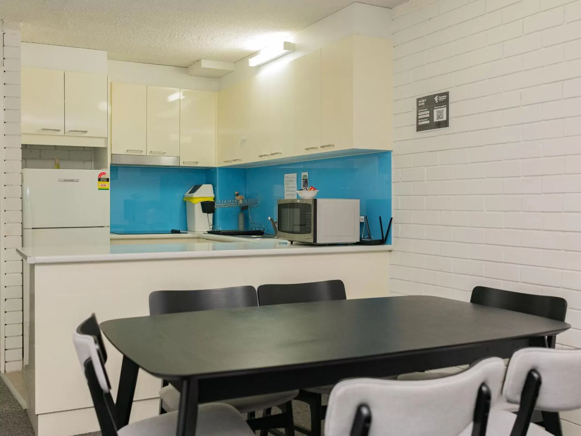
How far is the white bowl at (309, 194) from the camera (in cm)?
428.9
